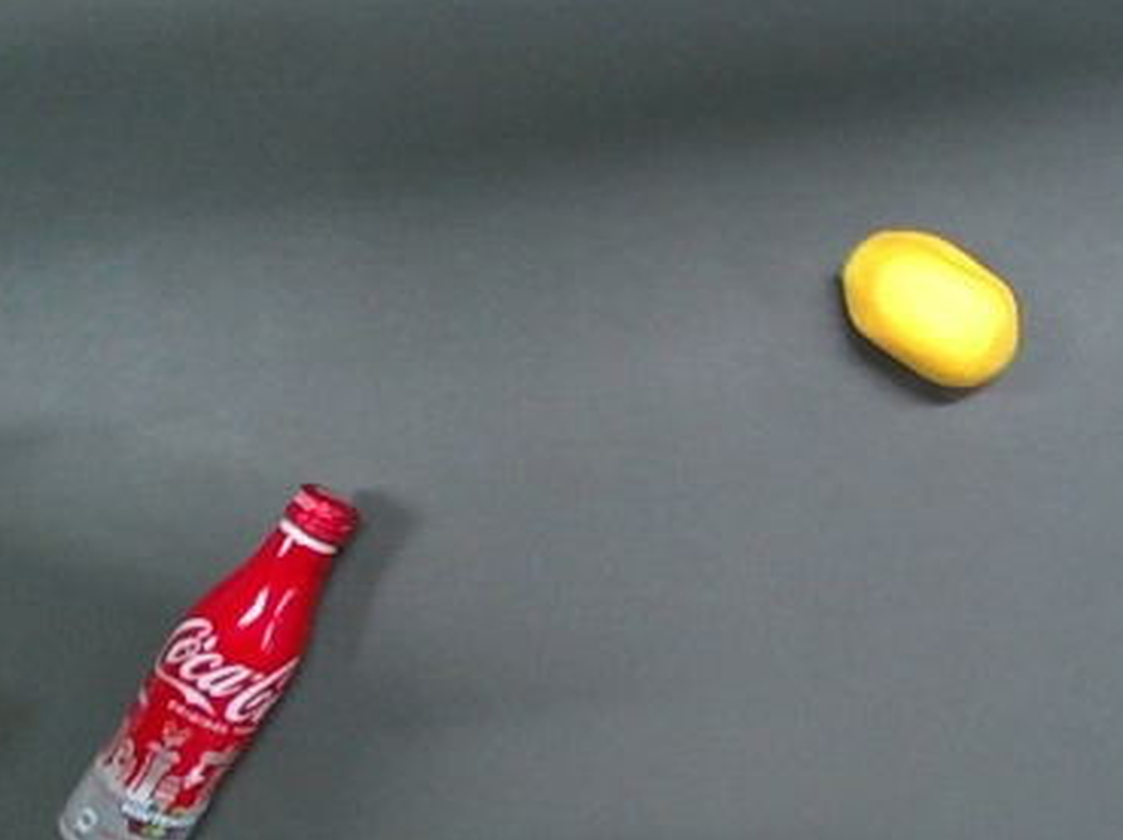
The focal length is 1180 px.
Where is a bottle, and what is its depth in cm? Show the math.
Location: (223, 668)
Edge pixels: (164, 645), (266, 712)
Size in pixels = √((266 − 164)² + (712 − 645)²) = 122 px
Physical size ≈ 5.3 cm
Depth = focal length × physical size / size in pixels = 1180 × 5.3 / 122 = 51.3 cm
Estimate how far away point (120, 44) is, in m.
0.556
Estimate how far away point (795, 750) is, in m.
0.556
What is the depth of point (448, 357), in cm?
55.6
